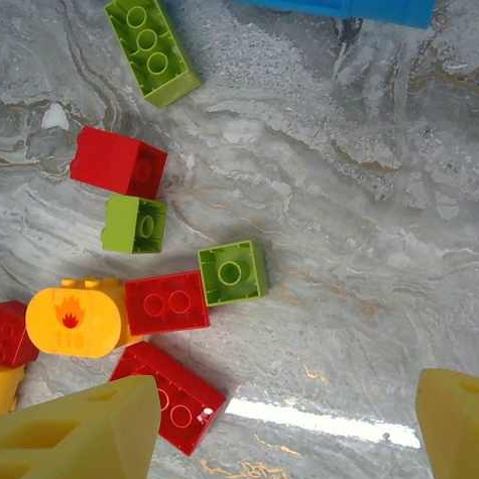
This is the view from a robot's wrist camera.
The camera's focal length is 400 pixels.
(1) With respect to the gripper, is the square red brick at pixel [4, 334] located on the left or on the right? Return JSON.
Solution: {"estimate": "left"}
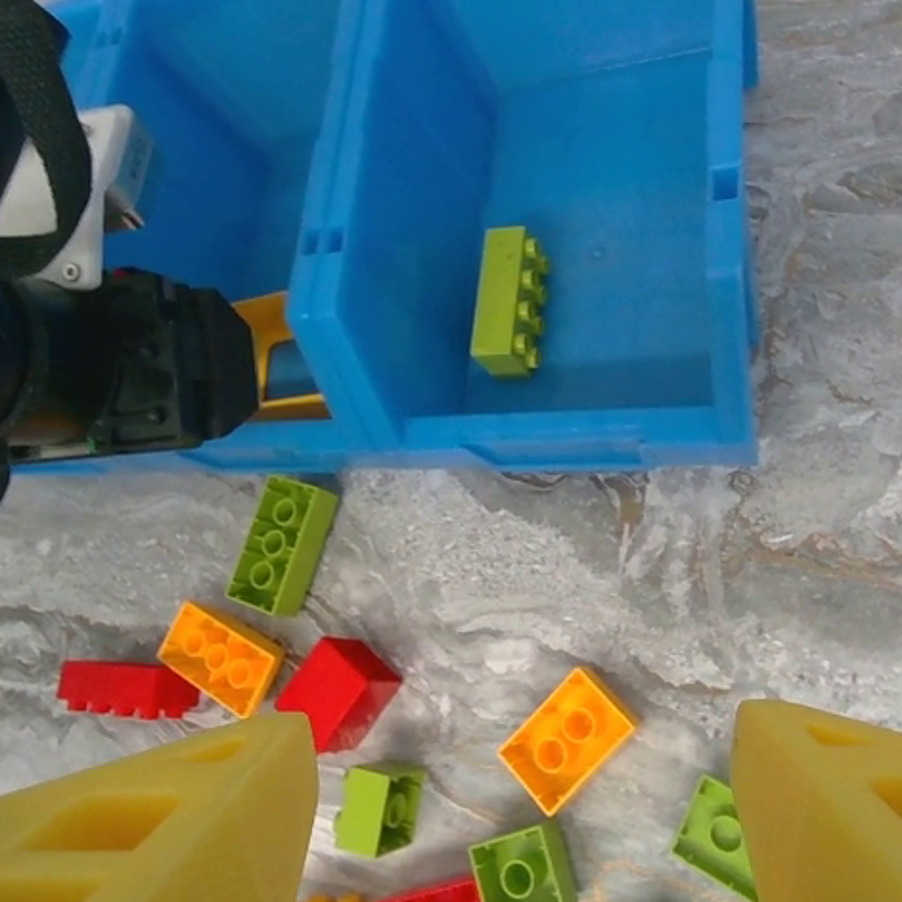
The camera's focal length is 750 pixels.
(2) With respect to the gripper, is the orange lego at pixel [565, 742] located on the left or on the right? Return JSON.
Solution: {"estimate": "right"}
